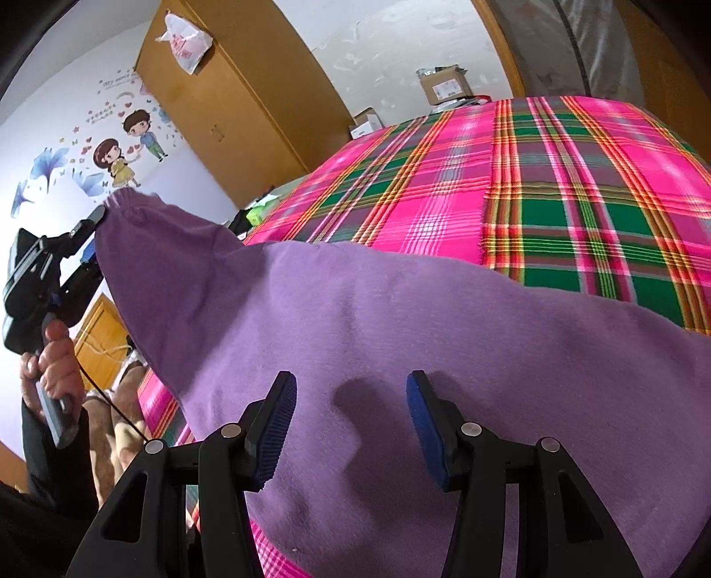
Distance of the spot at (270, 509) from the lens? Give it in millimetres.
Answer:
113
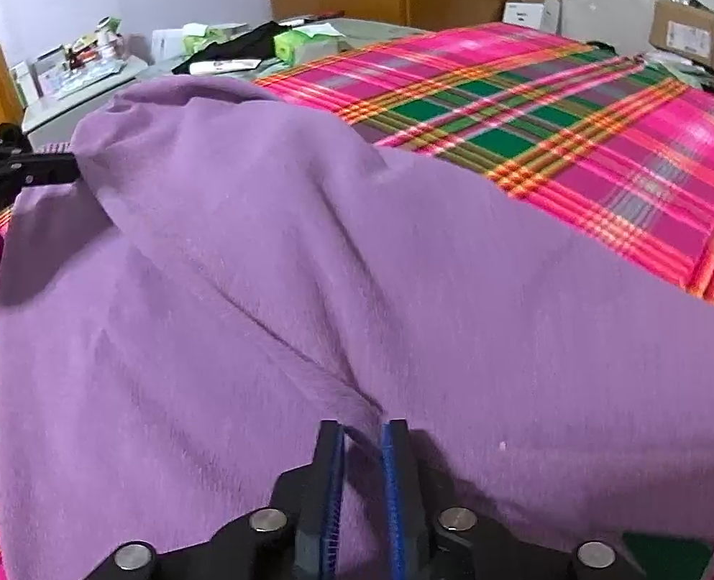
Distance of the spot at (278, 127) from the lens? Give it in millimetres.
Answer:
237
